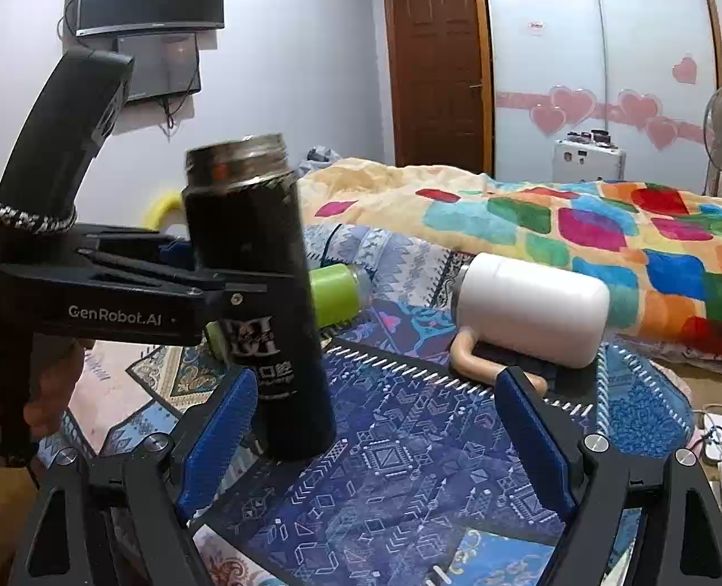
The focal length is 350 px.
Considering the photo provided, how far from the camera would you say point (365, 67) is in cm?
234.6

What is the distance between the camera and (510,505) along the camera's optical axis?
176mm

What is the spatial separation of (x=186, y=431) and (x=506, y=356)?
28.8cm

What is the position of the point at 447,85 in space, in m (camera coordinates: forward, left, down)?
(2.330, -0.667, -1.635)

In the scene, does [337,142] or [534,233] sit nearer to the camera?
[534,233]

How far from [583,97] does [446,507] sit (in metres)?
2.143

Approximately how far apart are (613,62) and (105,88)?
7.352 feet

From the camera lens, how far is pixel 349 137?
236.7cm

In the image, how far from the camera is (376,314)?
39.5cm

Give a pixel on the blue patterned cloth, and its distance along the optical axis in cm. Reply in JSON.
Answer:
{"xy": [412, 450], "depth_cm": 22.8}

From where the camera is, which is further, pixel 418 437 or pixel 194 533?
pixel 418 437

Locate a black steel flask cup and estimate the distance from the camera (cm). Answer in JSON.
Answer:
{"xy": [295, 364], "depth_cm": 19.2}

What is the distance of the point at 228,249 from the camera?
0.507 ft

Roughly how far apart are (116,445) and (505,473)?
0.314 m

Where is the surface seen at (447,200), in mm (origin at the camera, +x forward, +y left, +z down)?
(713, -184, -198)

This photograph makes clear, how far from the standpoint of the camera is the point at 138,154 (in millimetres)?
1093

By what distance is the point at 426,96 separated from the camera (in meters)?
2.464

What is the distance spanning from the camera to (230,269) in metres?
0.158

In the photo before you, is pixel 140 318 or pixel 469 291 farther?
pixel 469 291

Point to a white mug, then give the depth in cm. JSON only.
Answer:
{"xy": [530, 309], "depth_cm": 26.2}
